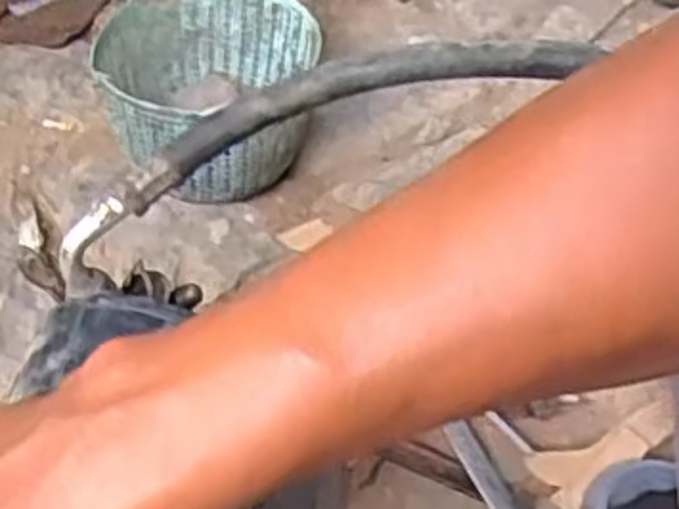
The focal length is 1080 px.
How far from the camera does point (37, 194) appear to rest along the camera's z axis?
944 mm

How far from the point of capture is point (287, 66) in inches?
38.26

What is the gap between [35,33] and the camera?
1050 mm

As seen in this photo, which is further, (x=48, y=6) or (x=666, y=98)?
(x=48, y=6)

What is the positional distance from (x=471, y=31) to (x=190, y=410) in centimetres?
86.5

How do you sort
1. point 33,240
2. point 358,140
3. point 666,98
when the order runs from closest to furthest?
point 666,98
point 33,240
point 358,140

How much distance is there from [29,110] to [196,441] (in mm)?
807

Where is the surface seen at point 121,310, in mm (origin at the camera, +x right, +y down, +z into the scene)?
(-114, 29, 558)

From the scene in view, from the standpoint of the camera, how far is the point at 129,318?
1.819ft

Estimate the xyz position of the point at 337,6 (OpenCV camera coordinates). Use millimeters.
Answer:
(-2, -252, 1088)

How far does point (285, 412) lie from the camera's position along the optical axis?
26.4 cm

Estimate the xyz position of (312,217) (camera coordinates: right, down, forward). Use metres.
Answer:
(-0.024, -0.033, 0.949)

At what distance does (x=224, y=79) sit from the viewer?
95.6 cm

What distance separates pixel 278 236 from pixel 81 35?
0.302 metres

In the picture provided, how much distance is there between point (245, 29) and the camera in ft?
3.185

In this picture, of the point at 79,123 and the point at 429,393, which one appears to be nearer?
the point at 429,393

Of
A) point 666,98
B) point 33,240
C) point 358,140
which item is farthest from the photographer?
point 358,140

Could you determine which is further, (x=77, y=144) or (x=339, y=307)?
(x=77, y=144)

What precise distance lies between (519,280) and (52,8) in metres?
0.908

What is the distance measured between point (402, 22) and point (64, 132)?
351 millimetres

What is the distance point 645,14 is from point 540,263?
2.923ft

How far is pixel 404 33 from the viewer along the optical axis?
3.484ft

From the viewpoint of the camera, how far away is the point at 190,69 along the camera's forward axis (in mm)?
995
